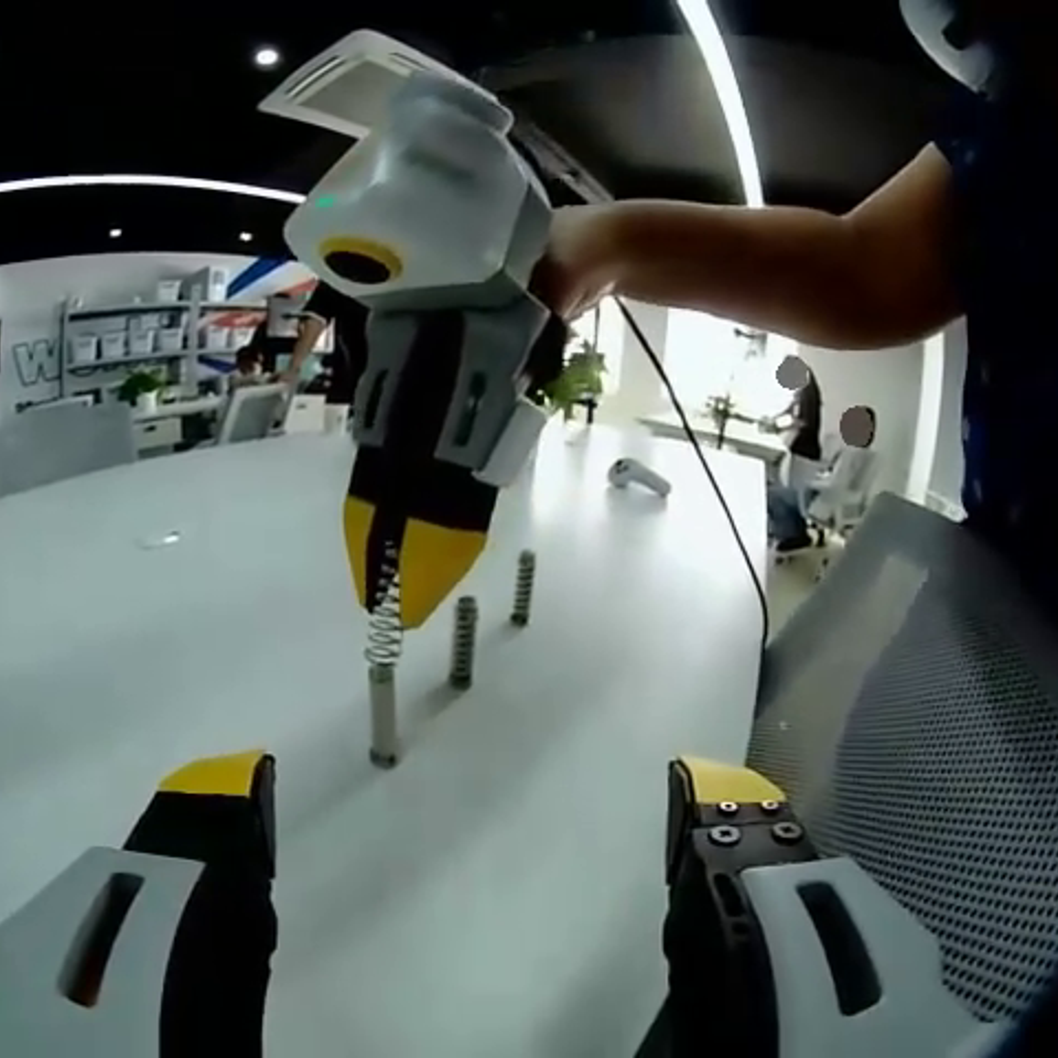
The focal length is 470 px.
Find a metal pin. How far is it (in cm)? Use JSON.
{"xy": [527, 556], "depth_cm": 34.7}
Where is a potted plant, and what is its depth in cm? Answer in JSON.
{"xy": [142, 386], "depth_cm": 261.8}
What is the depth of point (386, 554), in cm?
18.9
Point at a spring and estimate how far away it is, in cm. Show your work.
Pixel: (386, 618)
Endpoints: (381, 663), (397, 552)
Apparent size = √((397 − 381)² + (663 − 552)²) = 112 px
Physical size ≈ 4.8 cm
Depth = focal length × physical size ÷ apparent size = 470 × 4.8 ÷ 112 = 20.1 cm
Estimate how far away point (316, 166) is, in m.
3.005
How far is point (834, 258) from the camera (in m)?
0.162
